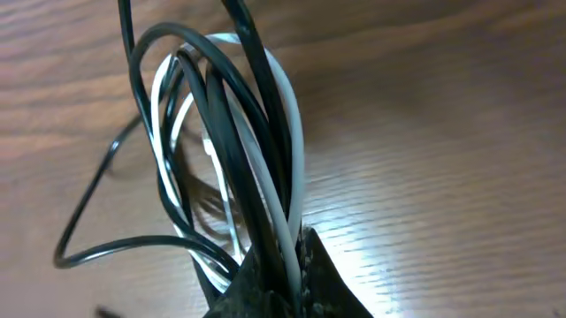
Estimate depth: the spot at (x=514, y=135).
approximately 5.9 in
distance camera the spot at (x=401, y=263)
approximately 6.5 in
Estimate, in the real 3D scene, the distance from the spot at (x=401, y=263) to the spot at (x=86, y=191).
approximately 8.0 in
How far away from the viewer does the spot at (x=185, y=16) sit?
approximately 6.4 in
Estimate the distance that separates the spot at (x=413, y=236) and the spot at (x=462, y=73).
approximately 3.6 in
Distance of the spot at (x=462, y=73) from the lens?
approximately 5.9 in
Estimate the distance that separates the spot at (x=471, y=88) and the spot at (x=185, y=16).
approximately 6.4 in
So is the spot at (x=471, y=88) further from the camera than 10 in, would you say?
no
